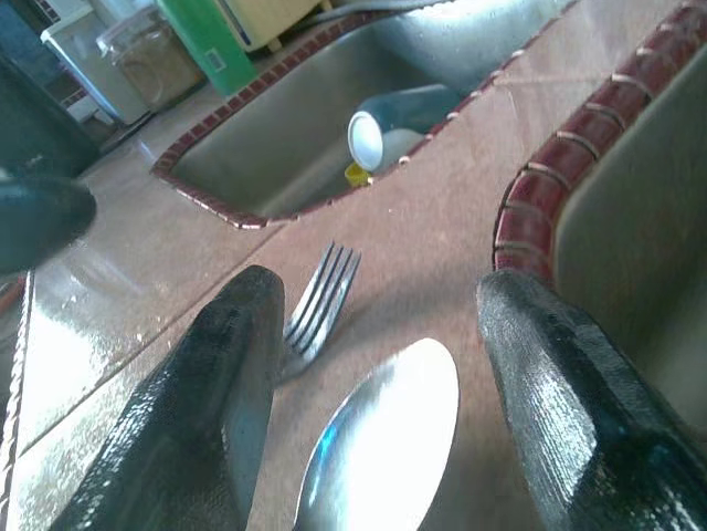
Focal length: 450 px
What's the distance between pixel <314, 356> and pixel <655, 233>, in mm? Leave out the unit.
163

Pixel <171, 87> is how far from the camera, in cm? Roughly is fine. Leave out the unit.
76

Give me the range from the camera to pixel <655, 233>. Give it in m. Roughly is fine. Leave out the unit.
0.20

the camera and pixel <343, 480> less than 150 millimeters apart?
yes

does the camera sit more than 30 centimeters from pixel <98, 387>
no

